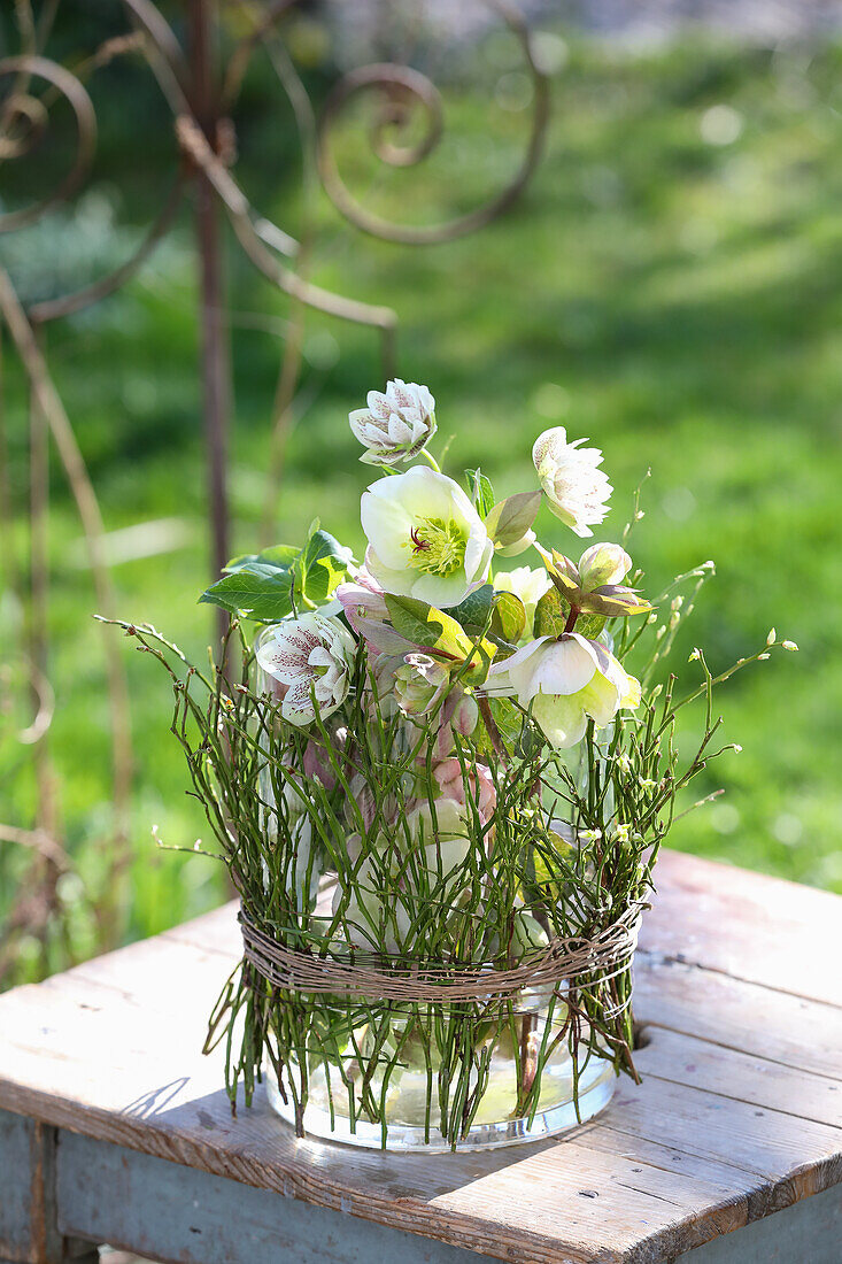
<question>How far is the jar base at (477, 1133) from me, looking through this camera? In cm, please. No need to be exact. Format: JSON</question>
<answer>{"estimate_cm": 98}</answer>
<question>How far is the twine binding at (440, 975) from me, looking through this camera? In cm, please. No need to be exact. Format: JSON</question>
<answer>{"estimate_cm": 93}</answer>
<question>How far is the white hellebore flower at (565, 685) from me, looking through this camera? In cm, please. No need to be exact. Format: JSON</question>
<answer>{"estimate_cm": 88}</answer>
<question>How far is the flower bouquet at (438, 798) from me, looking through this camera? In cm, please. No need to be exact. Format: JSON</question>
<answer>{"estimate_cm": 94}</answer>
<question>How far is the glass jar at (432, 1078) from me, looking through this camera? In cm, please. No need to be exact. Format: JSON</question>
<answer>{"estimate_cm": 96}</answer>
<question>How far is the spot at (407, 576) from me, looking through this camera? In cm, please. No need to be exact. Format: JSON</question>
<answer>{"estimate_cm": 90}</answer>
